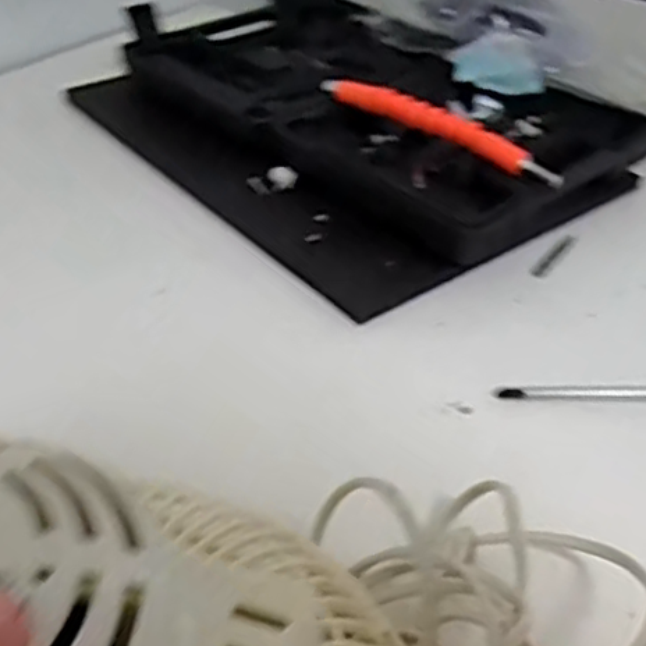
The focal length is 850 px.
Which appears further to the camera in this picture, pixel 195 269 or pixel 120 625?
pixel 195 269

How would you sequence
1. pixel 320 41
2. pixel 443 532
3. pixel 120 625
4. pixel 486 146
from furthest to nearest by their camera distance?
pixel 320 41 → pixel 486 146 → pixel 443 532 → pixel 120 625

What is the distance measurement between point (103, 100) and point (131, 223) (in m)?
0.168

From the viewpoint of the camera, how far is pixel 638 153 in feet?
1.806

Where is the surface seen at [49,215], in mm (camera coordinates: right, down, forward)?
(-164, -65, 517)

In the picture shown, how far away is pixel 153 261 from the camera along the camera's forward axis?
0.474 metres

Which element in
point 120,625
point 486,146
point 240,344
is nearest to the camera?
point 120,625

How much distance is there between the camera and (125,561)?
15.2 centimetres

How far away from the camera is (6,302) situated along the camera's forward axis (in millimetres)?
468

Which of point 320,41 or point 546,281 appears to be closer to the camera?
point 546,281

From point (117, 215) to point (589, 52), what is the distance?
0.335 meters

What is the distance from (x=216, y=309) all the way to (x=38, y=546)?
311 mm

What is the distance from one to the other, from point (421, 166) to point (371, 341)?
13.0 cm

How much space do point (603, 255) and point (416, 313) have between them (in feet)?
0.403

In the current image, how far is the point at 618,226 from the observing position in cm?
50.6

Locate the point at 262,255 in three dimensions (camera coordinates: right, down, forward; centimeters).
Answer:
(-3.4, -3.8, 48.1)

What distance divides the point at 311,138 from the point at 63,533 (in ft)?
1.353

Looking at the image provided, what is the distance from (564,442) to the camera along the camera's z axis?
386 mm

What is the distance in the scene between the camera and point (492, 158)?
19.55 inches

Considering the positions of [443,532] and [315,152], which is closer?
[443,532]

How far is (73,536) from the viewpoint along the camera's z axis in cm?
15.0

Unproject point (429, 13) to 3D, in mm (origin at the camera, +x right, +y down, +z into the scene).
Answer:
(77, -225, 622)

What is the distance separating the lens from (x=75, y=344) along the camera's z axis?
452 mm
